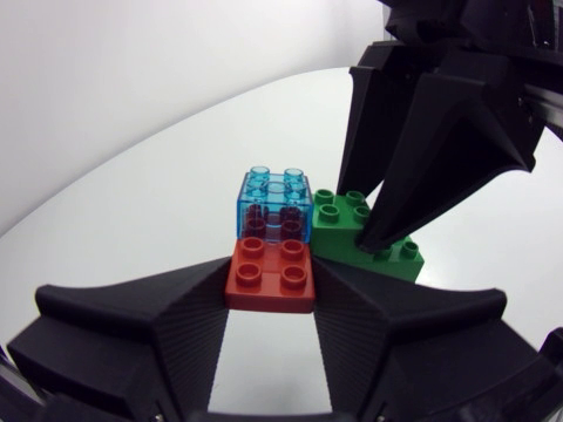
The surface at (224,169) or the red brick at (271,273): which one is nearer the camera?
The closer one is the red brick at (271,273).
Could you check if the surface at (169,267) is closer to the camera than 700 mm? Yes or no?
yes
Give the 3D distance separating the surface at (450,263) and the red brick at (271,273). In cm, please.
roughly 25.7 cm
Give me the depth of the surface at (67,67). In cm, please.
Roughly 35.6 cm from the viewpoint.
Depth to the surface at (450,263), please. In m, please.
Its depth is about 0.257 m.
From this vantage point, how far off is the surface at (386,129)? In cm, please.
12.1 cm or so.
